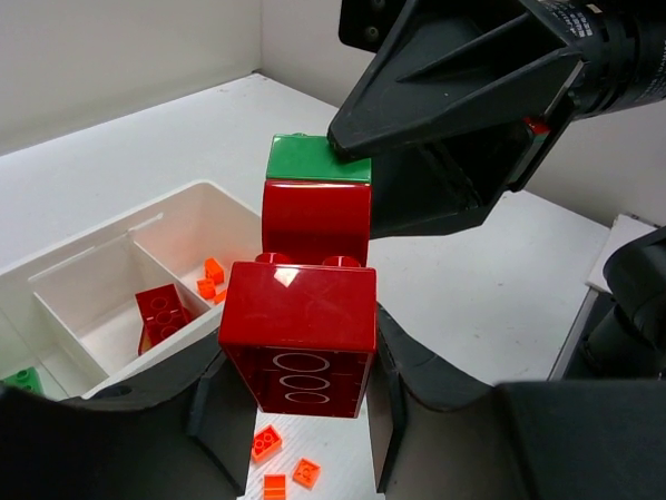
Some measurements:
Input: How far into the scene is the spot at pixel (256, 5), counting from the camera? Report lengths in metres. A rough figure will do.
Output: It's roughly 0.83 metres from the lens.
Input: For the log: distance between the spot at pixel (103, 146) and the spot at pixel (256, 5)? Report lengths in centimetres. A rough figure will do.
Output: 42 centimetres or so.
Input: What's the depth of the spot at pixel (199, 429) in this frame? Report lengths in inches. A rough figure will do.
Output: It's about 3 inches away.
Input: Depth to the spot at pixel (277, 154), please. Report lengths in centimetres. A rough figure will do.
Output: 14 centimetres, roughly.
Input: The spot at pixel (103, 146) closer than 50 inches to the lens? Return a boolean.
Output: true
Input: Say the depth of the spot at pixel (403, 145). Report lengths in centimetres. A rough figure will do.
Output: Estimated at 14 centimetres.
